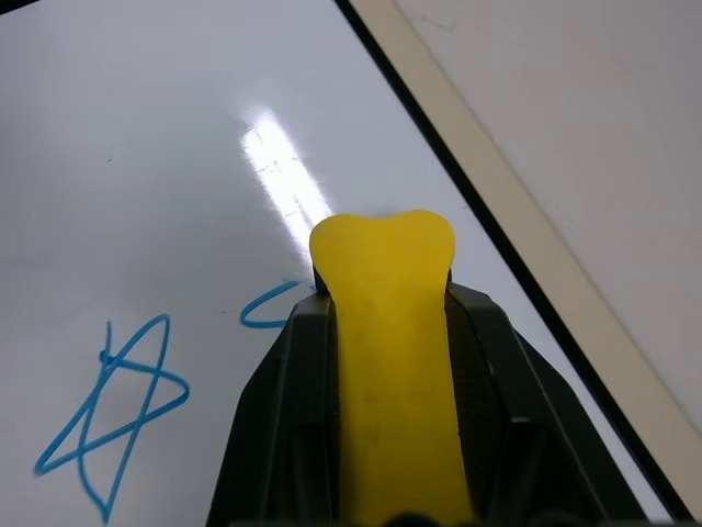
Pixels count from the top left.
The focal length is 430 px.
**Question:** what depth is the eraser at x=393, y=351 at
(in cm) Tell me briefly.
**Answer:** The camera is separated from the eraser at x=393, y=351 by 8.8 centimetres.

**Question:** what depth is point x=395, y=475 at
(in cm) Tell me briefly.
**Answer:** The camera is separated from point x=395, y=475 by 7.7 centimetres.

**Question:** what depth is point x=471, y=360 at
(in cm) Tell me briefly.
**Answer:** The camera is separated from point x=471, y=360 by 7.5 centimetres.

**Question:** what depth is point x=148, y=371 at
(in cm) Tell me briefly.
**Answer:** The camera is separated from point x=148, y=371 by 11.4 centimetres.

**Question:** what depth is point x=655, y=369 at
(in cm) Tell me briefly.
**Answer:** The camera is separated from point x=655, y=369 by 11.3 centimetres.

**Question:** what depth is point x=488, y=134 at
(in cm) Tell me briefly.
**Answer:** The camera is separated from point x=488, y=134 by 13.1 centimetres.

